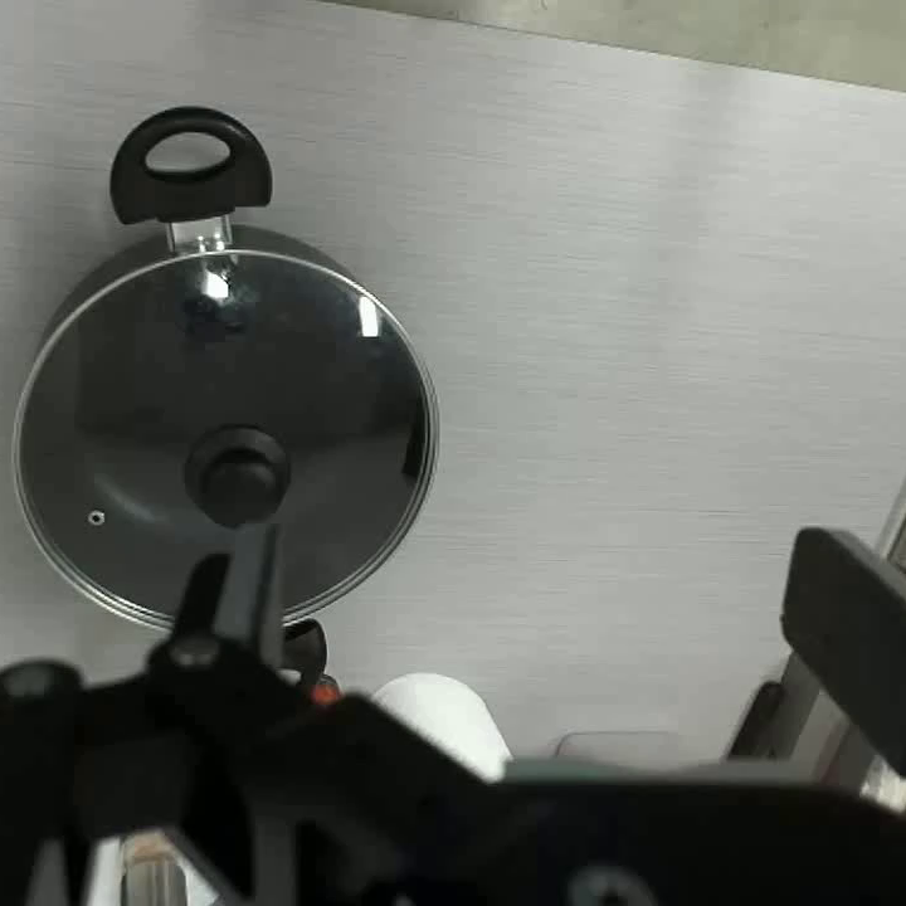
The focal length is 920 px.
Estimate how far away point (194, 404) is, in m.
0.536
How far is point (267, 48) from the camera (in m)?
0.554
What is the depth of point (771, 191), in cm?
65.6
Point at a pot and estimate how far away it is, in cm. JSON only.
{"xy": [230, 391], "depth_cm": 53.5}
